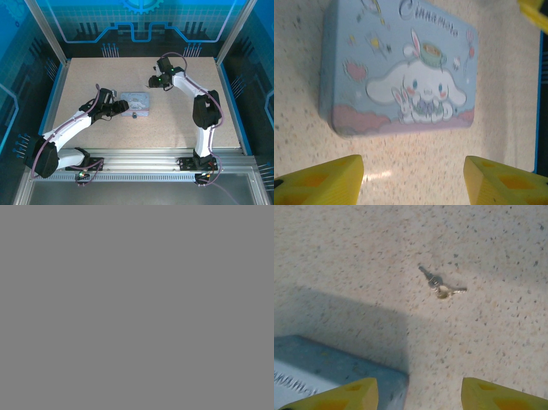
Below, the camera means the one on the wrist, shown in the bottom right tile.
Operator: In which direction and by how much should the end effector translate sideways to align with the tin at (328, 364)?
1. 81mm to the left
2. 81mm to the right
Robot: 1
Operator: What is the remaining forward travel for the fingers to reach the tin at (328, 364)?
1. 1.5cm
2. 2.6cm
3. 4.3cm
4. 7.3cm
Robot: 4
